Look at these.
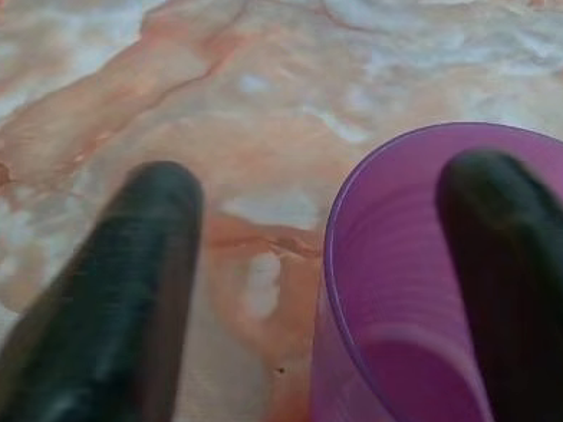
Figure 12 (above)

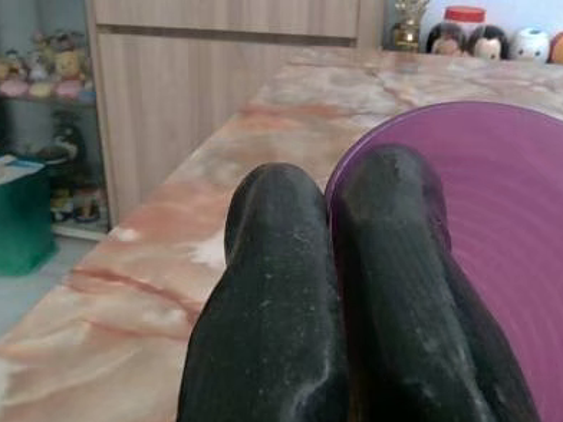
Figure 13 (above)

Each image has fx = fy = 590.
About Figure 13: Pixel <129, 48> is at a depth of 115 centimeters.
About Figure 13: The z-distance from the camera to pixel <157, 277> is 37 centimeters.
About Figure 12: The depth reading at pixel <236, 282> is 19 centimeters.
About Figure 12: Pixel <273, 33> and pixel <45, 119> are 11 centimeters apart.
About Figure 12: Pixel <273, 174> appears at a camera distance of 22 centimeters.
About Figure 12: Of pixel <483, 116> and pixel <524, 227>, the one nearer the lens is pixel <524, 227>.
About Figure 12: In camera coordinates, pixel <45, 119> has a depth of 22 centimeters.
